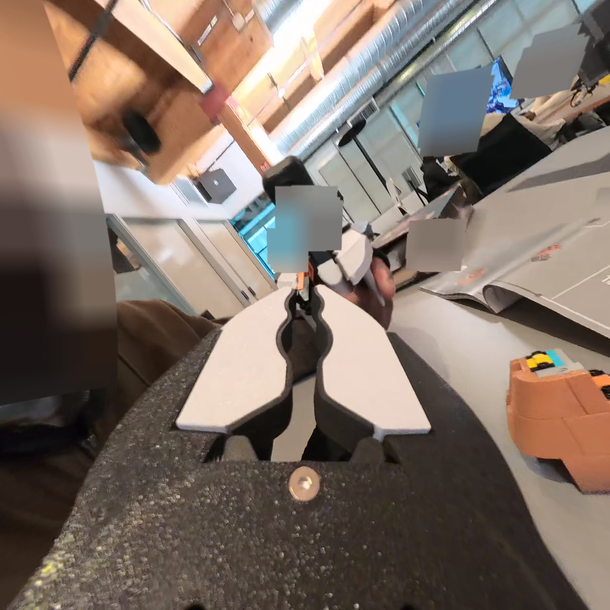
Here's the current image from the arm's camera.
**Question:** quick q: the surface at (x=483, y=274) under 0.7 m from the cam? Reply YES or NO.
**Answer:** YES.

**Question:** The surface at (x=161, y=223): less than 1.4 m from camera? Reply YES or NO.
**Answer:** NO.

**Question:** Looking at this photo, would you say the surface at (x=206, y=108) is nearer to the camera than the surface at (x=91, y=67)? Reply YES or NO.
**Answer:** NO.

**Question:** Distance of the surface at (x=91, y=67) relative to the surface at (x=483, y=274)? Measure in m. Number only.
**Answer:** 3.52

